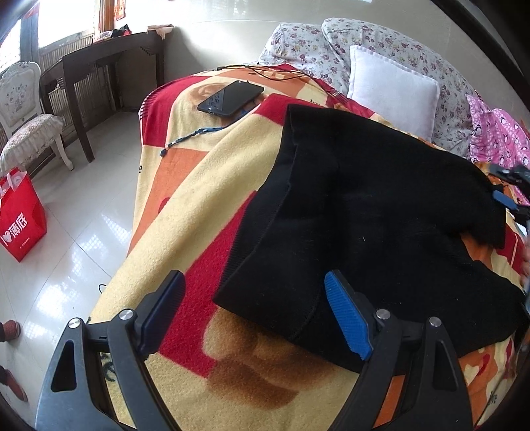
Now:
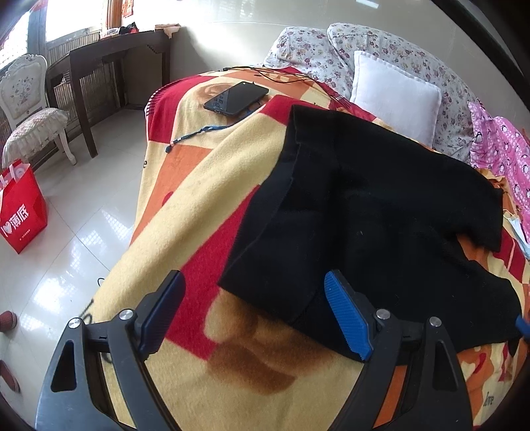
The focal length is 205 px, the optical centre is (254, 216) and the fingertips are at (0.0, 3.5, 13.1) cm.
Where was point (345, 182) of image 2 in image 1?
[344, 184]
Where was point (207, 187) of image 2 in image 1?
[200, 195]
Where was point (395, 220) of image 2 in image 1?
[398, 223]
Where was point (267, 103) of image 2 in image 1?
[263, 102]
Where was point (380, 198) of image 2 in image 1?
[382, 200]
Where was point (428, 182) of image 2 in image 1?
[430, 182]
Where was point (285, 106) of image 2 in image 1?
[280, 105]
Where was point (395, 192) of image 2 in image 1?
[397, 193]
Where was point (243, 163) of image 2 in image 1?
[238, 169]
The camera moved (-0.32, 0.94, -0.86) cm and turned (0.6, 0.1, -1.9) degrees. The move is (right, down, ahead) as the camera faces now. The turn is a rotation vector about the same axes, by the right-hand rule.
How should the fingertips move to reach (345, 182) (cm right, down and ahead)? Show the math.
Same point in image 1: (344, 184)
Lens distortion: small
Without the rotation = (344, 184) rotated by (-0.6, -0.1, 1.9) degrees = (344, 189)
Shift in y = 189 - 182 = 7 px, too small to triangulate
Depth by eye ~ 19.5 cm
Right of the camera ~ 9.4 cm
Down from the camera ~ -3.5 cm
Offset = (right, down, depth) - fingertips = (9.4, -3.5, 19.5) - (0.0, 3.5, 13.1) = (9.4, -7.0, 6.4) cm
Between the fingers? no
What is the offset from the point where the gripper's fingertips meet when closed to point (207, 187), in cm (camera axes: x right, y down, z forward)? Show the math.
Same point in image 1: (200, 195)
Lens distortion: small
Without the rotation = (200, 195) rotated by (-0.6, -0.1, 1.9) degrees = (200, 195)
Shift in y = 195 - 187 = 8 px, too small to triangulate
Depth by eye ~ 18.1 cm
Right of the camera ~ -4.3 cm
Down from the camera ~ -2.7 cm
Offset = (right, down, depth) - fingertips = (-4.3, -2.7, 18.1) - (0.0, 3.5, 13.1) = (-4.3, -6.2, 5.0) cm
Between the fingers? no
